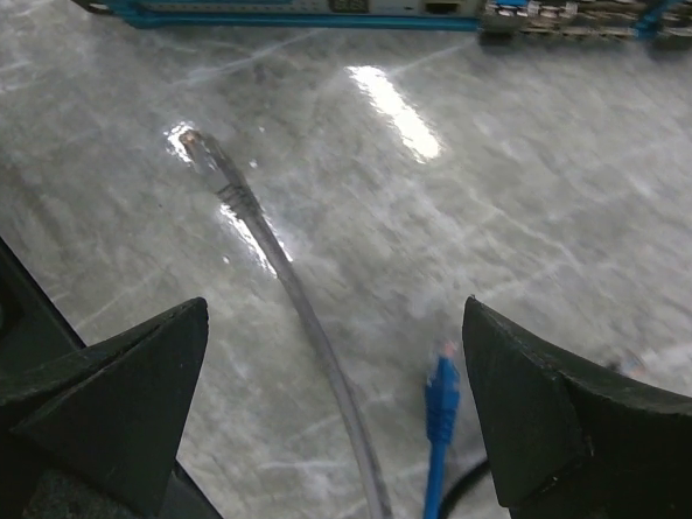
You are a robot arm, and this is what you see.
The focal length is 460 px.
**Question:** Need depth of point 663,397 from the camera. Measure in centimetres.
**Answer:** About 7.2 cm

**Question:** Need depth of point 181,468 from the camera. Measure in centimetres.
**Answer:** About 21.8 cm

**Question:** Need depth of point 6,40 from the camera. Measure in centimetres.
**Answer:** About 20.9 cm

